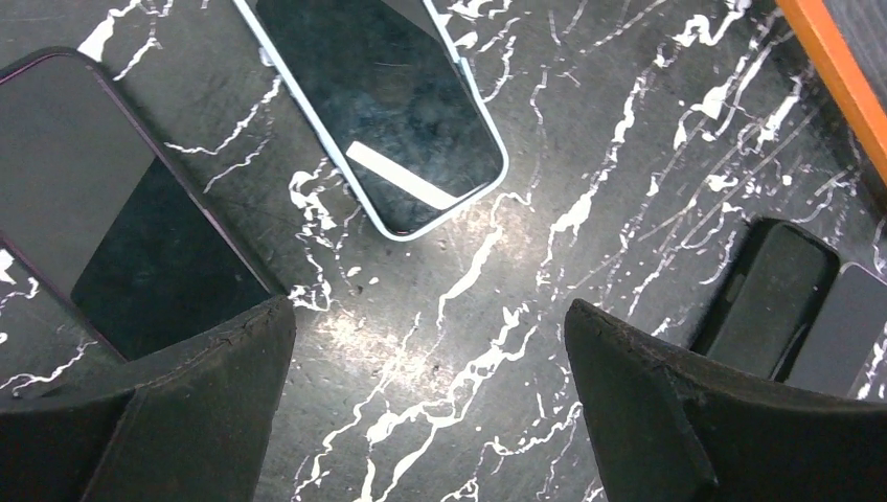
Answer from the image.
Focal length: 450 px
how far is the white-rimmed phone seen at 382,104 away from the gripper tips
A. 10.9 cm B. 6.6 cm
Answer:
A
